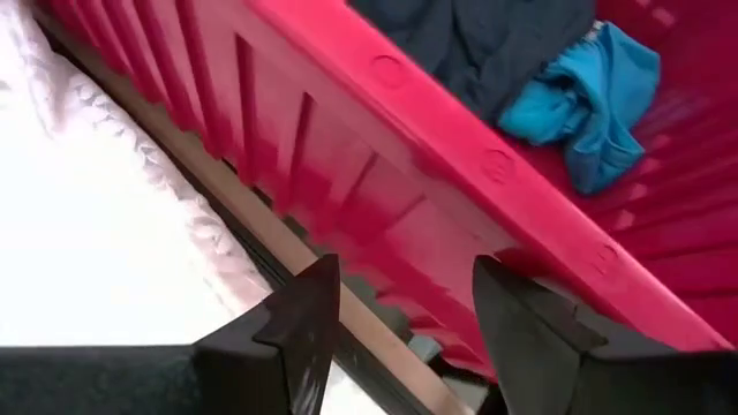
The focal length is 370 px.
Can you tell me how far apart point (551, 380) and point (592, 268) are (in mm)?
31

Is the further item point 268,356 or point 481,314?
point 481,314

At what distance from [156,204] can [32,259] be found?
2.97 inches

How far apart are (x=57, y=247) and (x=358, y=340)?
0.671 feet

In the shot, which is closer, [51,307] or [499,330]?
[499,330]

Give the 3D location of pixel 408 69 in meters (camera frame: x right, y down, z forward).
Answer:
(0.008, -0.031, 0.084)

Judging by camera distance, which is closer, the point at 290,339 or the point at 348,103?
the point at 290,339

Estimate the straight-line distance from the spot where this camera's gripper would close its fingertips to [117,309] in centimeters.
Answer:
21.9

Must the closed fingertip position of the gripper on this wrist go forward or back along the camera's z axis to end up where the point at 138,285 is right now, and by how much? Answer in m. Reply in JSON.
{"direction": "forward", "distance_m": 0.130}

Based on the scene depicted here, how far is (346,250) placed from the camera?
184 mm

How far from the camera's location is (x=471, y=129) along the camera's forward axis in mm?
84

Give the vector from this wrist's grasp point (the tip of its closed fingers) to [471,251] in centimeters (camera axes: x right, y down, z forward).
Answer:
(1.7, -0.7, -0.4)

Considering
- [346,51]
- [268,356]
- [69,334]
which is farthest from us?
[69,334]

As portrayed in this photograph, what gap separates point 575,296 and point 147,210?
0.260 m

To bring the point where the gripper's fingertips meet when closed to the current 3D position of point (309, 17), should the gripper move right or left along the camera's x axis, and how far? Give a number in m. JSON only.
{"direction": "left", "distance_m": 0.024}

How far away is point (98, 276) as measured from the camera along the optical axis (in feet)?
0.770

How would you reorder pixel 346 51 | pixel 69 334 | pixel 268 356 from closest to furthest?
pixel 268 356, pixel 346 51, pixel 69 334

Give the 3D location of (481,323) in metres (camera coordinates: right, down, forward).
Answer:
(0.029, 0.030, 0.098)

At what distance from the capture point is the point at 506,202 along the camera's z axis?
8.3 cm

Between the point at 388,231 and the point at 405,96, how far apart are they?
0.061 meters

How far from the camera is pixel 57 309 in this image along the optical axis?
227mm

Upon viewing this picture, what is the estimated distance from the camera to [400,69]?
0.084 m

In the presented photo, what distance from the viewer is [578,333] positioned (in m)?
0.062

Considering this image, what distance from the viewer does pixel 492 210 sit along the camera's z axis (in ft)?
0.273

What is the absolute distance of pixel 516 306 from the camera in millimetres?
78

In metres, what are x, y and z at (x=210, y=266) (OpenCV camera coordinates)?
(-0.107, 0.038, 0.248)

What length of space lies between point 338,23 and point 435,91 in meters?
0.026
